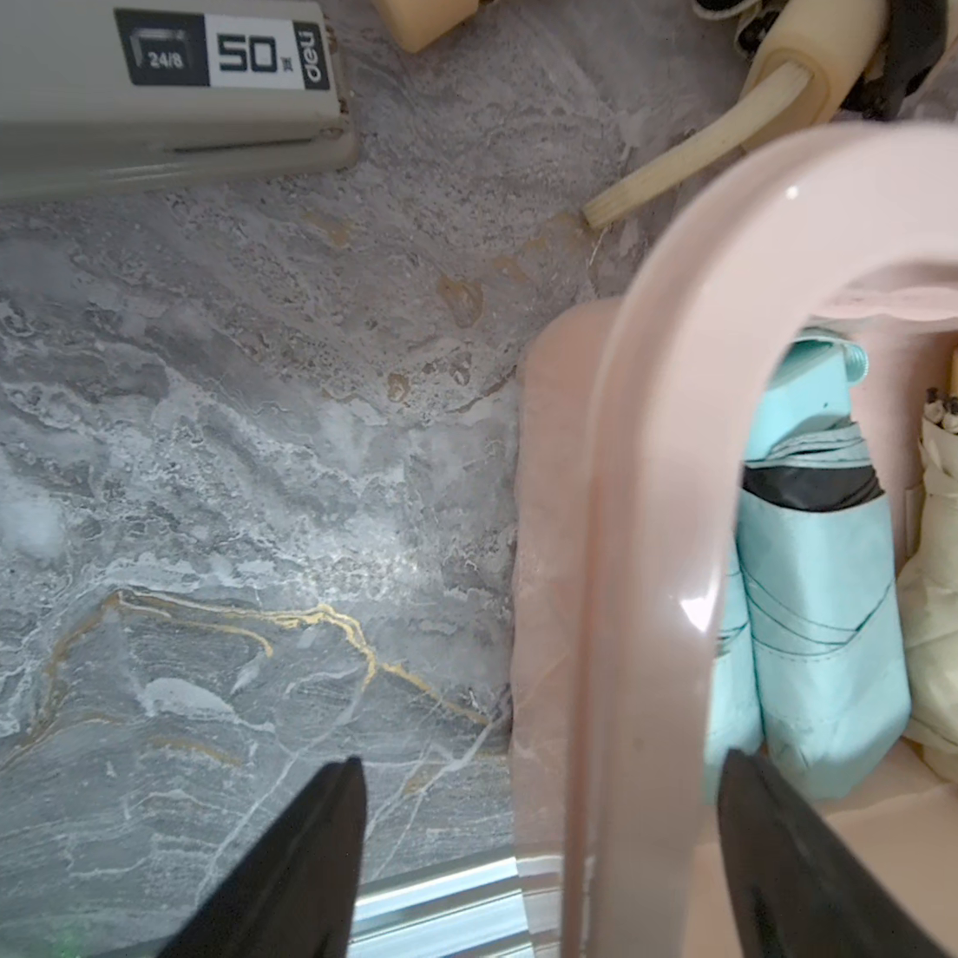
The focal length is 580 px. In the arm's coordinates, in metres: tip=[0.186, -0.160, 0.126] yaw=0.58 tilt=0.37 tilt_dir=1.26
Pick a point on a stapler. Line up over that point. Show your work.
Stapler: at (41, 81)
Going straight down, the gripper lands at: (543, 779)
Gap right in the picture ≈ -0.080 m
Gap up in the picture ≈ 0.110 m
Picture right, in the arm's axes = (cos(yaw), sin(yaw)) = (cos(0.58), sin(0.58)) = (0.836, 0.548)
Picture up, in the arm's axes = (-sin(yaw), cos(yaw)) = (-0.548, 0.836)
Move = gap right · picture right + gap up · picture up = -0.080 · (0.836, 0.548) + 0.110 · (-0.548, 0.836) = (-0.127, 0.048) m
Goal = tip + move = (0.186, -0.160) + (-0.127, 0.048) = (0.059, -0.112) m
Distance to move = √((-0.127)² + 0.048²) = 0.136 m
Lined up before the move (within 0.02 m)? 0.136 ≥ 0.02, so no
